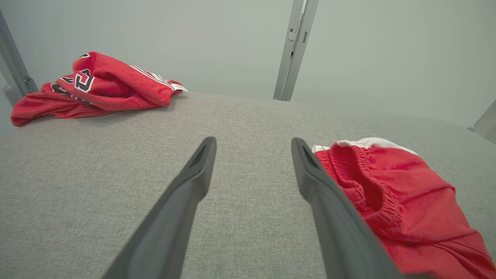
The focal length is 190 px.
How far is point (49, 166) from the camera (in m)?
0.219
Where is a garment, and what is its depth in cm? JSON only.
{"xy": [109, 86], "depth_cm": 28.6}
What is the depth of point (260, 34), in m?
0.642
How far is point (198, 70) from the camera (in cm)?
70.9
